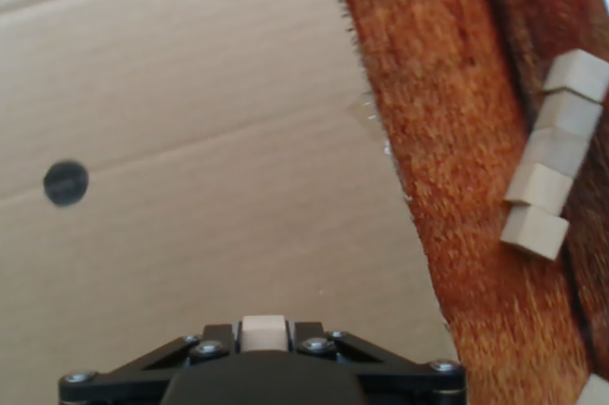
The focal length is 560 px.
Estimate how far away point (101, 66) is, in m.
0.273
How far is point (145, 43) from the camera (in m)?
0.274
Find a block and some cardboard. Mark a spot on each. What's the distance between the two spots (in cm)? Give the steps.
Block: pixel (582, 74), depth ≈ 27.1 cm
Cardboard: pixel (182, 82), depth ≈ 27.4 cm
Difference across the image ≈ 19.3 cm
Depth difference = 27.4 − 27.1 = 0.3 cm
Distance = √(difference across the image² + depth difference²) = √(19.3² + 0.3²) = 19.3 cm
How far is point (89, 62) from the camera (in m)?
0.272
